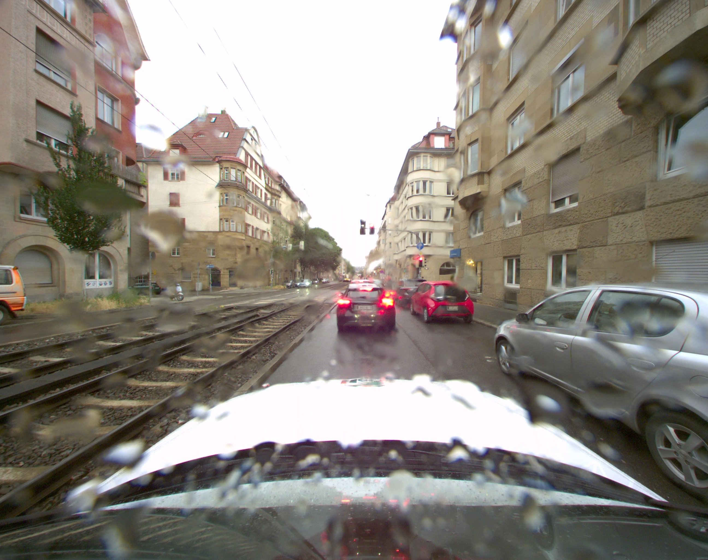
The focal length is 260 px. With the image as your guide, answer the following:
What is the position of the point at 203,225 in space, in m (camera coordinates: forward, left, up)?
(34.46, 20.20, 6.75)

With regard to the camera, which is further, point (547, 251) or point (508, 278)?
point (508, 278)

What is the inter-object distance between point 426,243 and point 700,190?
28.9 metres

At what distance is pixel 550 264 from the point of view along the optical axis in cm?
969

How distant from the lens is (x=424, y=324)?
904 cm

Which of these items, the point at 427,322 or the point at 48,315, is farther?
the point at 48,315

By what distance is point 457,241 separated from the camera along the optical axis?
736 inches

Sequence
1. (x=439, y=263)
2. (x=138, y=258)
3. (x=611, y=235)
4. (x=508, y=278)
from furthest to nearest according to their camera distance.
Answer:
(x=138, y=258) > (x=439, y=263) > (x=508, y=278) > (x=611, y=235)

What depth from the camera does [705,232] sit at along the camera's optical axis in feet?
17.1

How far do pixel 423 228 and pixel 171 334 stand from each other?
3056cm

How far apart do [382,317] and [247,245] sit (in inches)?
1379

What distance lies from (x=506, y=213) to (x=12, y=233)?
23178 mm

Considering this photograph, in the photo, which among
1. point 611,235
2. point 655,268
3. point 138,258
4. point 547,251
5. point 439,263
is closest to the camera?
point 655,268

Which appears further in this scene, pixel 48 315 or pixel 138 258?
pixel 138 258

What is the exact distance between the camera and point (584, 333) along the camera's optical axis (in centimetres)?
276

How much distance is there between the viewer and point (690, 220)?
544cm

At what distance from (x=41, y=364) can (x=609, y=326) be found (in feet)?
30.6

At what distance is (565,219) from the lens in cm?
875

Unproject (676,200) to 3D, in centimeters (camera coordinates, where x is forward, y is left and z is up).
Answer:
(568, -681, 166)

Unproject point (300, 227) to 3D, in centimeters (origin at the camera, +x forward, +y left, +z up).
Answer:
(5796, 1276, 1096)

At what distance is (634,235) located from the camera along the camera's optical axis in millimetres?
6554

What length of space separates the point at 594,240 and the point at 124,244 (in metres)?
25.2

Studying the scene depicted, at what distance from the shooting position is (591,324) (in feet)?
10.2
